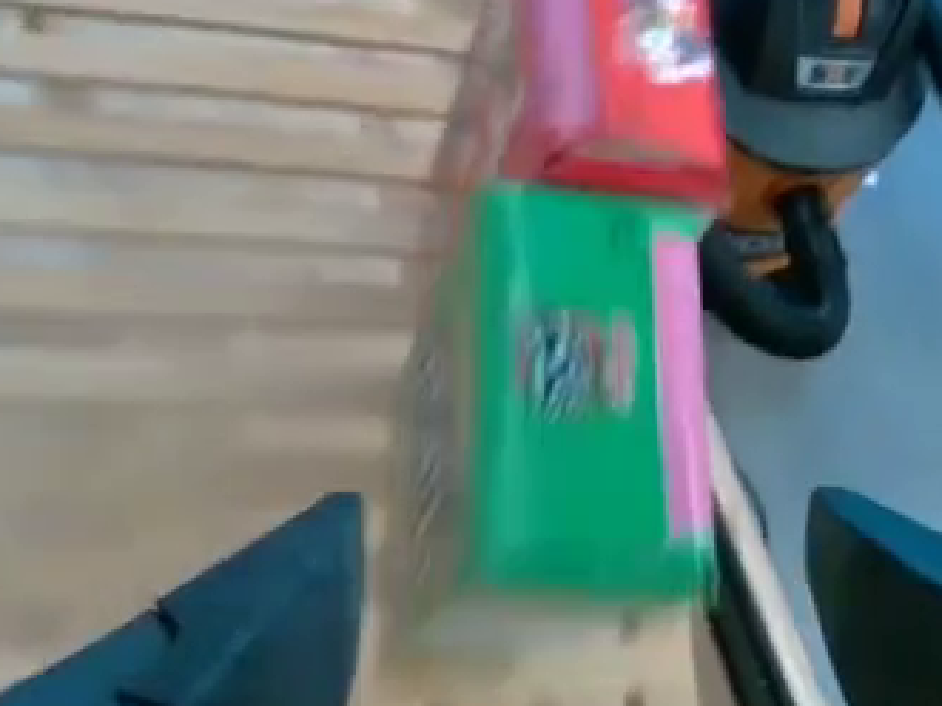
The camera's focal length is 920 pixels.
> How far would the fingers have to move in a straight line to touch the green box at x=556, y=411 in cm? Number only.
5.9
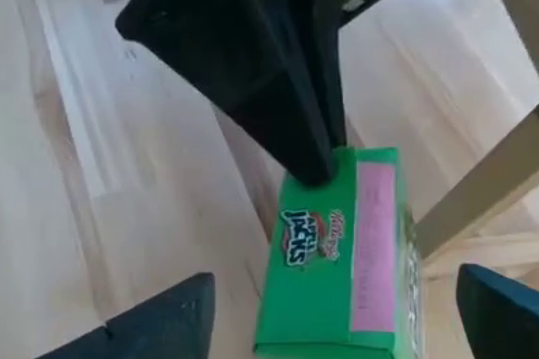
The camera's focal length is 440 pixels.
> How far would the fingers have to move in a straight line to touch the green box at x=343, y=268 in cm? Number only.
1.8
